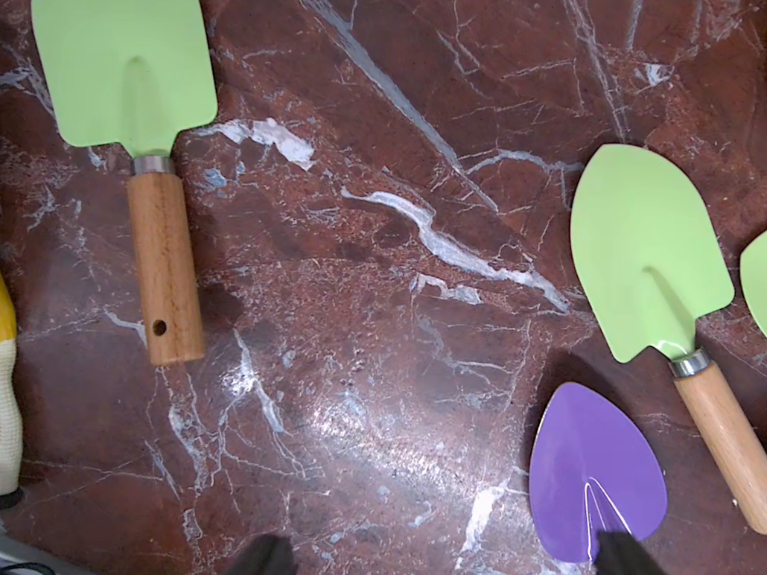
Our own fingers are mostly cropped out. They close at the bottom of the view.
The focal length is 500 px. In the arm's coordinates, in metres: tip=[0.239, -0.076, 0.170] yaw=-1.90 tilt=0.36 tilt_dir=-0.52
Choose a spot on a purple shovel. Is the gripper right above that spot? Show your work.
Purple shovel: at (596, 475)
Going straight down, the gripper lands at: (419, 340)
Error right in the picture ≈ 0.090 m
Error up in the picture ≈ -0.066 m
Picture right, in the arm's axes = (cos(yaw), sin(yaw)) = (cos(-1.90), sin(-1.90)) = (-0.323, -0.946)
Picture up, in the arm's axes = (-sin(yaw), cos(yaw)) = (0.946, -0.323)
Move = error right × picture right + error up × picture up = 0.090 × (-0.323, -0.946) + (-0.066) × (0.946, -0.323) = (-0.092, -0.064) m
Goal = tip + move = (0.239, -0.076) + (-0.092, -0.064) = (0.147, -0.140) m
Length of the move = √((-0.092)² + (-0.064)²) = 0.112 m
Lined up (within 0.02 m)? 0.112 ≥ 0.02, so no
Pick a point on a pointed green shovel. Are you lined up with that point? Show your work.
Pointed green shovel: at (119, 28)
Going straight down, the gripper lands at: (419, 340)
Error right in the picture ≈ -0.134 m
Error up in the picture ≈ 0.139 m
Picture right, in the arm's axes = (cos(yaw), sin(yaw)) = (cos(-1.90), sin(-1.90)) = (-0.323, -0.946)
Picture up, in the arm's axes = (-sin(yaw), cos(yaw)) = (0.946, -0.323)
Move = error right × picture right + error up × picture up = -0.134 × (-0.323, -0.946) + 0.139 × (0.946, -0.323) = (0.175, 0.082) m
Goal = tip + move = (0.239, -0.076) + (0.175, 0.082) = (0.414, 0.006) m
Length of the move = √(0.175² + 0.082²) = 0.193 m
Lined up (within 0.02 m)? 0.193 ≥ 0.02, so no
